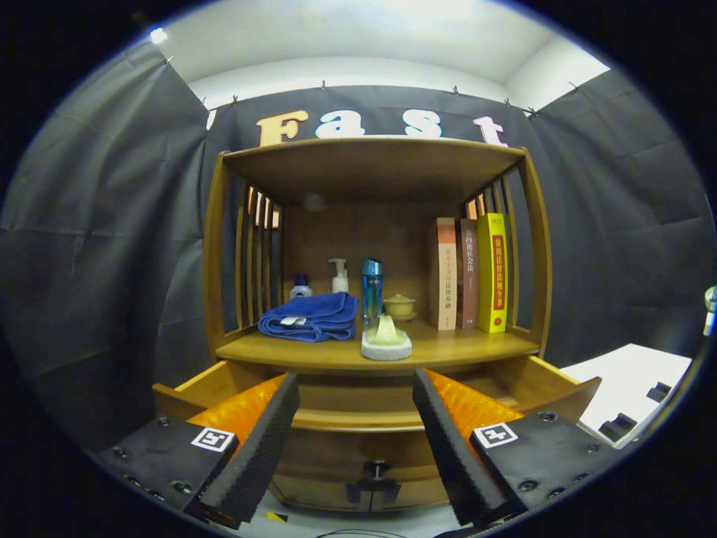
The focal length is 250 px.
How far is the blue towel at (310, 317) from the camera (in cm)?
50.8
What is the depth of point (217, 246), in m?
0.384
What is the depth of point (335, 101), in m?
1.096
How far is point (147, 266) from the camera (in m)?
0.771
